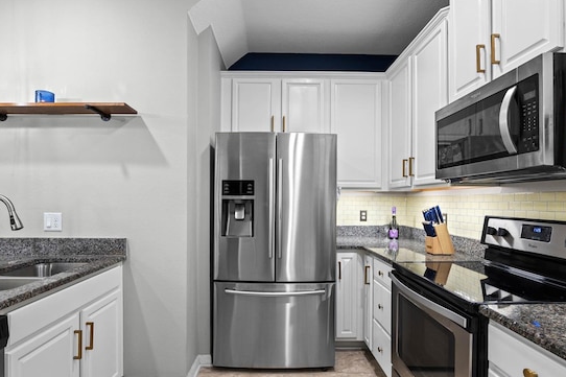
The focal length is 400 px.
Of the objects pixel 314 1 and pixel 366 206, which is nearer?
pixel 314 1

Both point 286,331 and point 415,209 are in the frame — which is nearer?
point 286,331

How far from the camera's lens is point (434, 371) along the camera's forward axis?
65.3 inches

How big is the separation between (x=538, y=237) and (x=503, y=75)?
0.78 metres

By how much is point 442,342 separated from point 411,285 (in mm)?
394

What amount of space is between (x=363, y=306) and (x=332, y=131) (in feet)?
4.95

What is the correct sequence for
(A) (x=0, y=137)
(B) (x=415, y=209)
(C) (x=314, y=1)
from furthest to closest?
(B) (x=415, y=209)
(C) (x=314, y=1)
(A) (x=0, y=137)

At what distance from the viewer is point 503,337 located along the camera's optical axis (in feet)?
4.05

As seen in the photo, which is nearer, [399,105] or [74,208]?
[74,208]

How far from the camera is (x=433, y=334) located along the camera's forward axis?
169 centimetres

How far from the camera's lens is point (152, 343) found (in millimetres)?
2568

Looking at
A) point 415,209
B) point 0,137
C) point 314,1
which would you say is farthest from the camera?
point 415,209

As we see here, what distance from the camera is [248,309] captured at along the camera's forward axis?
287 cm

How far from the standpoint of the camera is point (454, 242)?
287 centimetres

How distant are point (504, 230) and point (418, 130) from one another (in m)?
0.96

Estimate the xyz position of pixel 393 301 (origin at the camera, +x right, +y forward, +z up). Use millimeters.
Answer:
(622, 2266, -638)

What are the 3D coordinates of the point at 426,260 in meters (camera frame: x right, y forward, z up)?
(0.84, 2.36, -0.42)

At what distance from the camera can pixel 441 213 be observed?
285cm

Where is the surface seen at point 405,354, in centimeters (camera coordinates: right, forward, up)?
(62, 204, -85)

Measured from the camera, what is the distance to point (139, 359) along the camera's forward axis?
2557 millimetres

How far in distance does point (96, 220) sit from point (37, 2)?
1440 mm

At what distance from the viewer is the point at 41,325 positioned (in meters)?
1.63

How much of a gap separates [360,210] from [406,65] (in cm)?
139
